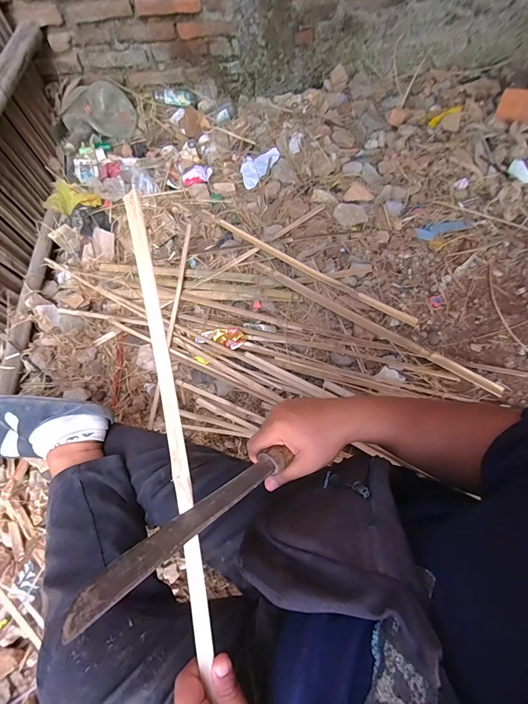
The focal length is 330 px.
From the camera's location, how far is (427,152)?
3.620 ft

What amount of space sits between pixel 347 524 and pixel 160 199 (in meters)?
1.141

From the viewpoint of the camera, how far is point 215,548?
1.591ft

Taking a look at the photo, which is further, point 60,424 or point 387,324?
point 387,324

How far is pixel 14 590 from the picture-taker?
2.215ft

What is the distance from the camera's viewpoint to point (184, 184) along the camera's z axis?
1115 millimetres

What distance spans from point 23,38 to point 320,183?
105.8cm

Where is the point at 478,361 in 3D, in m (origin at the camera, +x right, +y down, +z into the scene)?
(0.562, 0.025, 0.858)

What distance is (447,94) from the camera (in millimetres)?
1210

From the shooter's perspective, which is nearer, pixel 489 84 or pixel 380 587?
pixel 380 587

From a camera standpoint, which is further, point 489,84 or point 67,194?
point 489,84

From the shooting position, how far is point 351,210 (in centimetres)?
100.8

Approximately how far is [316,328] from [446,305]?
387mm

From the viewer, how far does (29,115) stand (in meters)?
1.095

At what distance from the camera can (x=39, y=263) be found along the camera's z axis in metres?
1.000

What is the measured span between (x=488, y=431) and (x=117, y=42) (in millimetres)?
1628

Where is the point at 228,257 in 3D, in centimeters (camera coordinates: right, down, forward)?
(-11.1, -29.0, 100.7)

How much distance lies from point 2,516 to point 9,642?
0.242m

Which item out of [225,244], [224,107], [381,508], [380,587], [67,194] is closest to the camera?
[380,587]

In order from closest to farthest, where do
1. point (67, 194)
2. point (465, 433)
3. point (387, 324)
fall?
1. point (465, 433)
2. point (387, 324)
3. point (67, 194)

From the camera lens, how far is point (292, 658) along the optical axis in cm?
30.5

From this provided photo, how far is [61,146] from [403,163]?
1208 mm

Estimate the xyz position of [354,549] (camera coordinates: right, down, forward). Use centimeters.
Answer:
(7.7, 16.9, 28.0)
